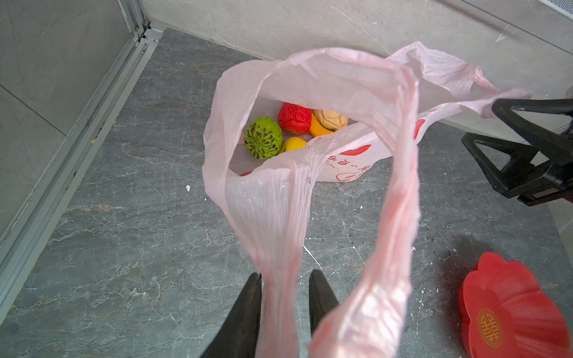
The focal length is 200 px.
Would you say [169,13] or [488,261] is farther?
[169,13]

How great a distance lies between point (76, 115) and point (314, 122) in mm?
457

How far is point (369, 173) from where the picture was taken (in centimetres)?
45.3

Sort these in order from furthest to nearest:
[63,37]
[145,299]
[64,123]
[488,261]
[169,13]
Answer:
[169,13]
[488,261]
[64,123]
[63,37]
[145,299]

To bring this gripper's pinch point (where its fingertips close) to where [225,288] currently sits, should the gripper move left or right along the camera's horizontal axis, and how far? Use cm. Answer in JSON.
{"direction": "left", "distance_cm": 9.2}

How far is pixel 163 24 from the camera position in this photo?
46.7 cm

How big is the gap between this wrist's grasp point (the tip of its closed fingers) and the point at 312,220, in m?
0.292

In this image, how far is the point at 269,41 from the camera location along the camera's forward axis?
47.8 centimetres

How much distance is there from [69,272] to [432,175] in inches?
27.81

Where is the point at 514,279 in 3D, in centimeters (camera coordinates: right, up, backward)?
(47.2, -21.3, -41.4)

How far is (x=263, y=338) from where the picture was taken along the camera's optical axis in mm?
83

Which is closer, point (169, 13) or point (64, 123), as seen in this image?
point (64, 123)

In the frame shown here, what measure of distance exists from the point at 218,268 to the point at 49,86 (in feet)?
1.251

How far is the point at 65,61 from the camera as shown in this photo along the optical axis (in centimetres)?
33.4

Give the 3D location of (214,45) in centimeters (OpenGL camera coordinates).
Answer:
(-16.8, 27.2, -46.6)

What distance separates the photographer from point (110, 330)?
10.10 inches

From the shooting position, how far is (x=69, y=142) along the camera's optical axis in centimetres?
35.8

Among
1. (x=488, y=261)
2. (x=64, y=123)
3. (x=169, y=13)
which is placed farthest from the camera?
(x=169, y=13)

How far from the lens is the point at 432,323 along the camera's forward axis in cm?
37.0

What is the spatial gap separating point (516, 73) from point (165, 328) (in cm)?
84.9

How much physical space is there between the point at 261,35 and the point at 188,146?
0.981 ft

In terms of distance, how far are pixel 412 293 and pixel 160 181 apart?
0.495 metres

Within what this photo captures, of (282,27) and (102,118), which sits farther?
(282,27)

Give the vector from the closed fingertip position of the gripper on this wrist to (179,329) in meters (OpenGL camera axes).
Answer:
(-0.145, -0.153, -0.180)

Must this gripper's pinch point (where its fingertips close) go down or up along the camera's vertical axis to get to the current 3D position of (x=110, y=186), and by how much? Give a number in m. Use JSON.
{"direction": "up", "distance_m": 0.027}

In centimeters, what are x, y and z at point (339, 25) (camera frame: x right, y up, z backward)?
(11.5, 29.1, -43.1)

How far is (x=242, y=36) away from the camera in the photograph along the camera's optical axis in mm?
476
